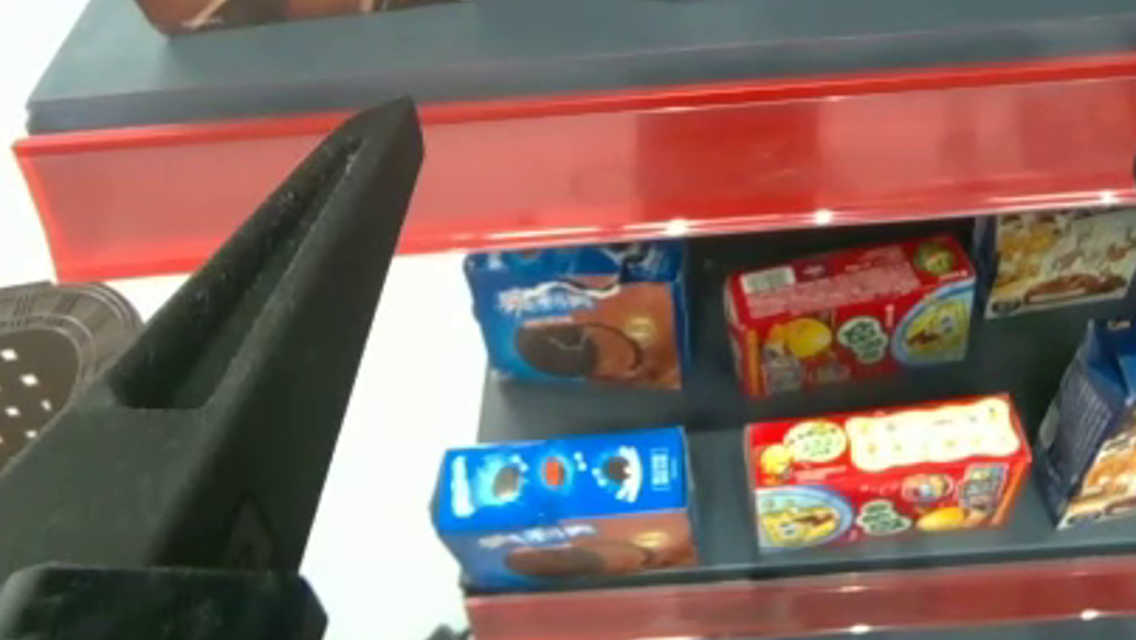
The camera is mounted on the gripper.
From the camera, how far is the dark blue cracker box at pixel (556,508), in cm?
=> Maybe 49.3 centimeters.
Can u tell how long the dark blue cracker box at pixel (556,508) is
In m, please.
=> I'd guess 0.135 meters.
